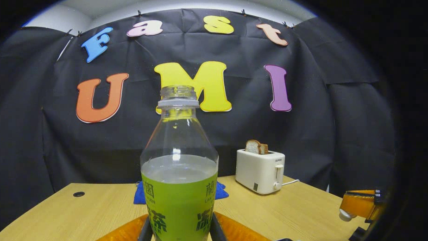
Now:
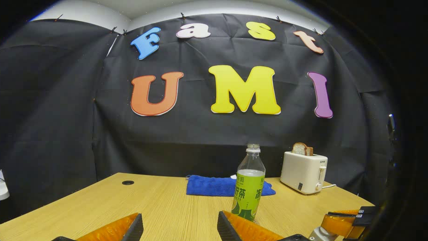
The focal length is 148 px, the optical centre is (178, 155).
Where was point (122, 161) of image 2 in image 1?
[73, 170]
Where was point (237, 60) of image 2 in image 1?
[186, 57]
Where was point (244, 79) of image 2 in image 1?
[192, 76]
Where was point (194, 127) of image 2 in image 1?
[138, 131]
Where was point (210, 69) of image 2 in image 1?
[156, 68]
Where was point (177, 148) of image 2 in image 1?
[122, 154]
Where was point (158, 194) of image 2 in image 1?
[105, 205]
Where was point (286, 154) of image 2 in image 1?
[239, 152]
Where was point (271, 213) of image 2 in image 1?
hidden
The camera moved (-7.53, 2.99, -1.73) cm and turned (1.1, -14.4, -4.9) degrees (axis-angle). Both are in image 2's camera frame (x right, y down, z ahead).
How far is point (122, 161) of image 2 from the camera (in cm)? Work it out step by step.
In image 1: (73, 170)
Lens distortion: too large to triangulate
Depth ≈ 75.3 cm
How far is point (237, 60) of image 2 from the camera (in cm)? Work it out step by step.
In image 1: (186, 57)
Lens distortion: too large to triangulate
Depth ≈ 56.3 cm
